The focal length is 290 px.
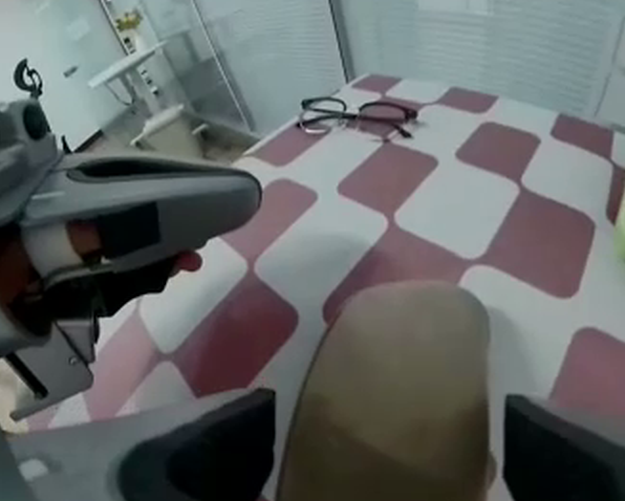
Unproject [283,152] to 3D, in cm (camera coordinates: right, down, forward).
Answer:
(-3.3, -10.5, 30.8)

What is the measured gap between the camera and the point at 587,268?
12.6 cm

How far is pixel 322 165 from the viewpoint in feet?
0.891

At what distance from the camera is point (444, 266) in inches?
6.51

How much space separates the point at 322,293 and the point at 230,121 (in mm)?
2373

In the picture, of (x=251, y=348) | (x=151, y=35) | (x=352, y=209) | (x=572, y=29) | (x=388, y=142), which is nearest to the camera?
(x=251, y=348)

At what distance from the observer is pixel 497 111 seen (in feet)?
0.818

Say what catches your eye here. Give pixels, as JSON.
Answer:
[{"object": "glasses case", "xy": [400, 375]}]

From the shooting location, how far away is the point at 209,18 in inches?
56.80

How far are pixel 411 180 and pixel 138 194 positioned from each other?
0.189 meters

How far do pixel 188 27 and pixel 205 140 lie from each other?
3.270 feet

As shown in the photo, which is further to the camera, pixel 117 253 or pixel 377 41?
pixel 377 41

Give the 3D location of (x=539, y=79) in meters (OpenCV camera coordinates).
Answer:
(0.526, -0.433, 0.499)

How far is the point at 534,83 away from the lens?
0.516m

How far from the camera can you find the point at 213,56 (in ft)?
5.665

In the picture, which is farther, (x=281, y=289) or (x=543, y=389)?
(x=281, y=289)

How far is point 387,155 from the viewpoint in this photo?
0.251 meters

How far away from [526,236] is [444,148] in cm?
11.8
